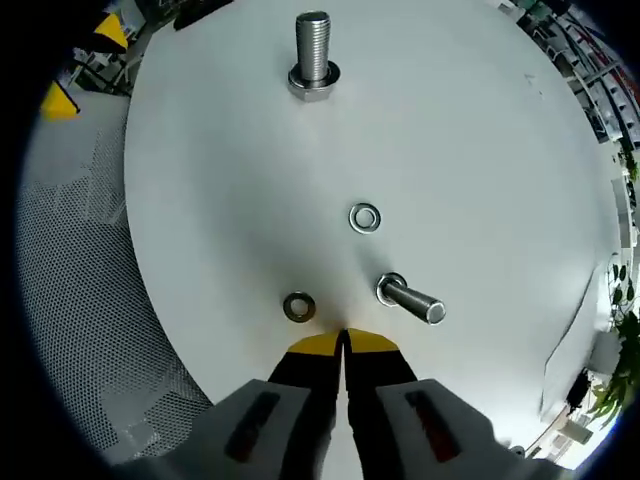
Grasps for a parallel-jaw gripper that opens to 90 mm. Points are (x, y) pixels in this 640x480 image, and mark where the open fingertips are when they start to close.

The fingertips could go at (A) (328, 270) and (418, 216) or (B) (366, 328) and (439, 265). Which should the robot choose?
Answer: B

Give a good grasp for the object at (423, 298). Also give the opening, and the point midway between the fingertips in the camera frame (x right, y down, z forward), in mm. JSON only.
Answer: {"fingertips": [[399, 321], [409, 269]], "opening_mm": 26, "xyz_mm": [32, 28, 94]}

